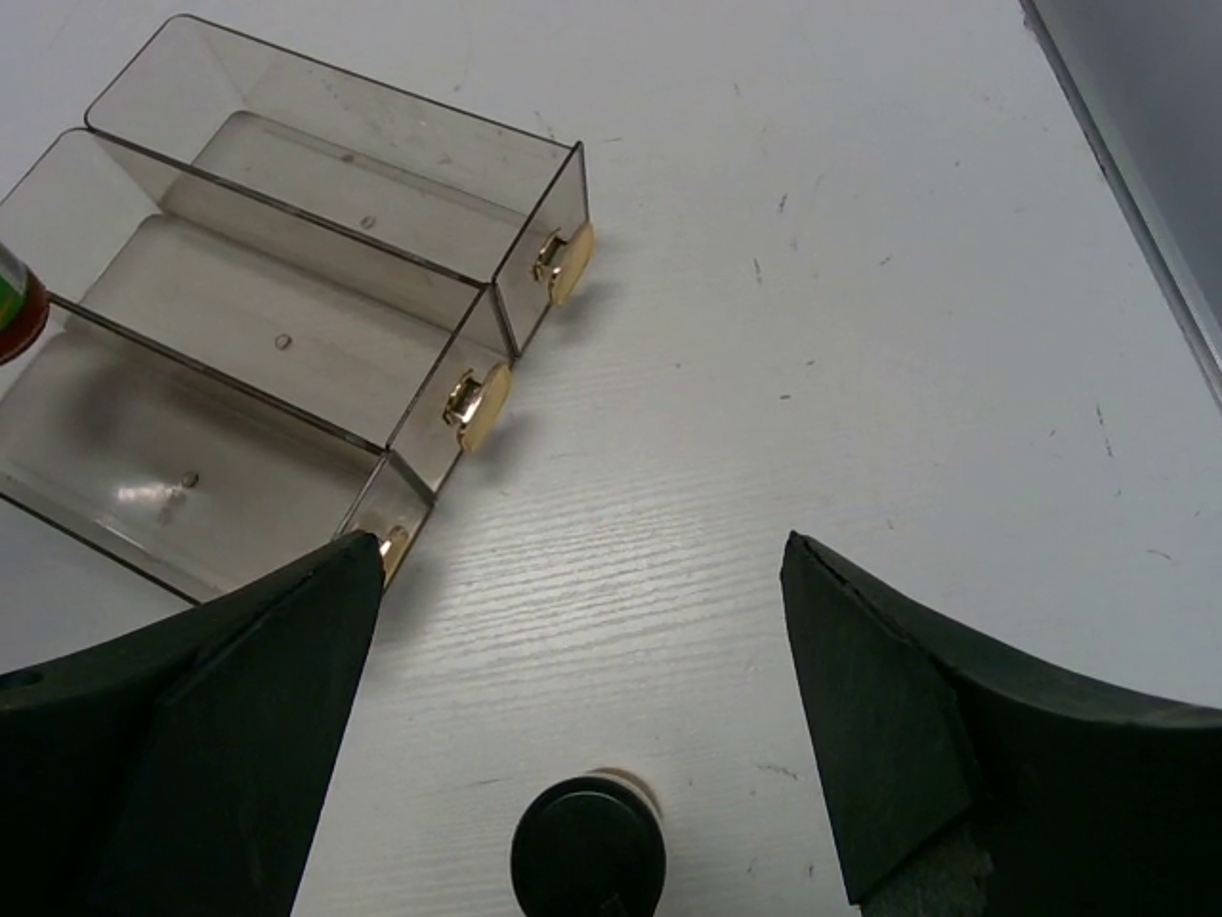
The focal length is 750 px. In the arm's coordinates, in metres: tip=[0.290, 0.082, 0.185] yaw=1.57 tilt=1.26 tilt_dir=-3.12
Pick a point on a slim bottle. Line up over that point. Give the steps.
Slim bottle: pixel (23, 297)
Going straight down, the gripper lands at: (623, 663)
Error right in the picture ≈ -0.229 m
Error up in the picture ≈ 0.126 m
Picture right, in the arm's axes = (cos(yaw), sin(yaw)) = (cos(1.57), sin(1.57)) = (0.001, 1.000)
Picture up, in the arm's axes = (-sin(yaw), cos(yaw)) = (-1.000, 0.001)
Move = error right · picture right + error up · picture up = -0.229 · (0.001, 1.000) + 0.126 · (-1.000, 0.001) = (-0.126, -0.229) m
Target = tip + move = (0.290, 0.082) + (-0.126, -0.229) = (0.164, -0.147) m
Distance to move = √((-0.126)² + (-0.229)²) = 0.261 m
Lined up before the move (within 0.02 m)? 0.261 ≥ 0.02, so no
